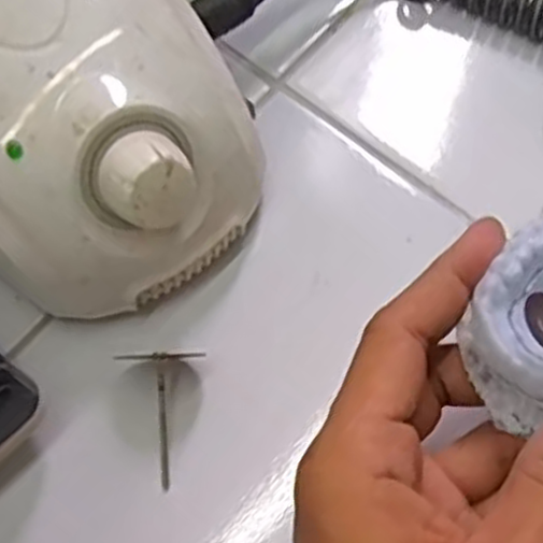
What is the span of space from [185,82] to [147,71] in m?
0.013

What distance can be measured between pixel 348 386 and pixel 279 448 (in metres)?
0.066

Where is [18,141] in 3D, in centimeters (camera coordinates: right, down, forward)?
(-7.4, -3.7, 25.4)

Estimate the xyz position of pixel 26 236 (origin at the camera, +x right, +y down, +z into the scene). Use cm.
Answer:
(-7.7, -1.0, 26.6)

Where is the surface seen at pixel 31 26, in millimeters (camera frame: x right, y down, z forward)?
(-70, -70, 258)

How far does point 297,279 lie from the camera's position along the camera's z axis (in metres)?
0.310

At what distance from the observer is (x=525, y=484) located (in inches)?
8.06

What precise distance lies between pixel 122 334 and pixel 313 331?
0.232 feet

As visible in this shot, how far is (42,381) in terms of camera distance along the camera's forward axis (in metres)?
0.297

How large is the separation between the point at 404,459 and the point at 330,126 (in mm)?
164

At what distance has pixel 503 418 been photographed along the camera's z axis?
0.232 metres

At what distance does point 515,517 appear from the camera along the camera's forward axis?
196 millimetres

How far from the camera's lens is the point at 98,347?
11.86 inches

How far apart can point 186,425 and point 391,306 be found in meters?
0.094

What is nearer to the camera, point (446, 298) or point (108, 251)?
point (446, 298)

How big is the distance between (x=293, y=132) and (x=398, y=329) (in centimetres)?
13.3

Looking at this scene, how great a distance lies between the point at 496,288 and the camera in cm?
23.4

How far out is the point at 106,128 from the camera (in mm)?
255

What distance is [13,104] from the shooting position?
0.255 metres
